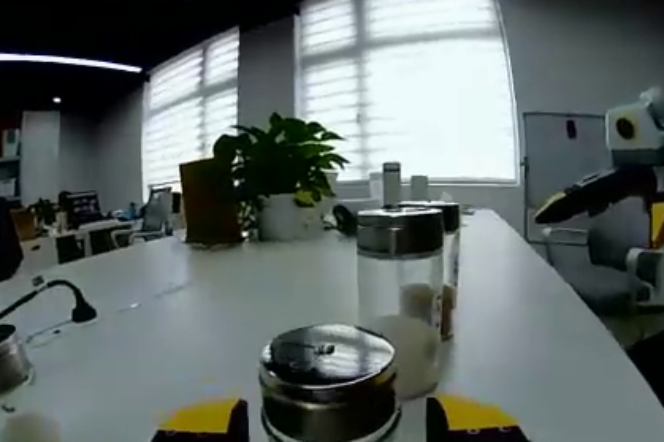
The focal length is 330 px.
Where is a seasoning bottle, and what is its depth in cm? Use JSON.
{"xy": [332, 415], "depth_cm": 8.3}
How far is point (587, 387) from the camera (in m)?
0.18
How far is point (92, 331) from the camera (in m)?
0.30
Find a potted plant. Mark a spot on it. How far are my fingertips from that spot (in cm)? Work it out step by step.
Where the fingertips would meet: pixel (334, 382), depth ≈ 12.4 cm
Potted plant: pixel (278, 163), depth ≈ 89.5 cm
Forward = object depth - fingertip depth = 89.5 - 12.4 = 77.1 cm
Right of the fingertips ≈ -17.3 cm
Down from the fingertips ≈ -30.3 cm
Straight-line distance = sqrt(forward^2 + right^2 + down^2) = sqrt(77.1^2 + (-17.3)^2 + (-30.3)^2) = 84.6 cm
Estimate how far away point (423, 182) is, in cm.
109.4
